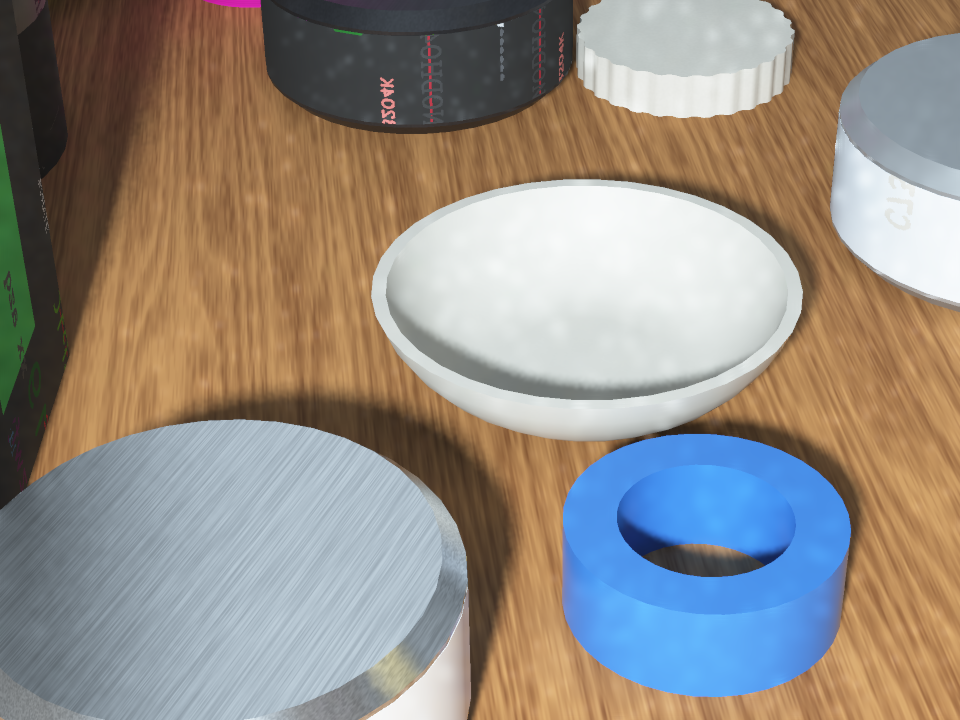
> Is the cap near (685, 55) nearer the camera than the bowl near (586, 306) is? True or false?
False.
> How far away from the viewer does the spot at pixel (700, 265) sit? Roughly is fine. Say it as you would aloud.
Forty-four centimetres.
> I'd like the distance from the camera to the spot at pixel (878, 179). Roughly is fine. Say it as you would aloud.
Forty-four centimetres.
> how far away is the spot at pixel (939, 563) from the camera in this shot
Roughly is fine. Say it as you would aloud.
Thirty-seven centimetres.
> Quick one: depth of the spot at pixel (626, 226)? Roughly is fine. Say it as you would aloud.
Forty-five centimetres.
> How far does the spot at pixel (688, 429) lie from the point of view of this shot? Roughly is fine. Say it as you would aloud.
Forty-one centimetres.
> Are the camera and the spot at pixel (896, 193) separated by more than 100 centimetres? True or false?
False.
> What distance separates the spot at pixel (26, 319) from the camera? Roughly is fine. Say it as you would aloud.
Thirty-nine centimetres.
